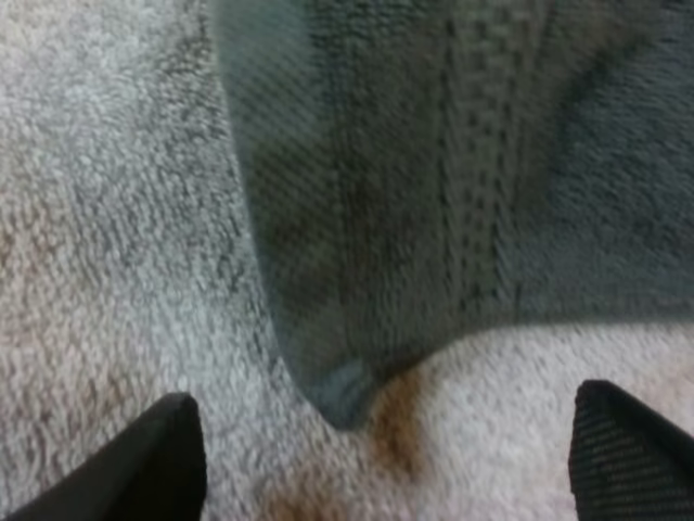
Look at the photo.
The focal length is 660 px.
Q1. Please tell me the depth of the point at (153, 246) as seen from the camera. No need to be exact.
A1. 0.13m

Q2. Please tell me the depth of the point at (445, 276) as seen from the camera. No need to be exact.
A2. 0.15m

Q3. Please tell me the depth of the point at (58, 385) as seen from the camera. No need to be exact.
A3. 0.12m

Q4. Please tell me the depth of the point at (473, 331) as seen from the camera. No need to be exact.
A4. 0.16m

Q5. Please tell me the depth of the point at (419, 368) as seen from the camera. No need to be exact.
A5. 0.15m

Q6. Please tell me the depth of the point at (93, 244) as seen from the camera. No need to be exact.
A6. 0.13m

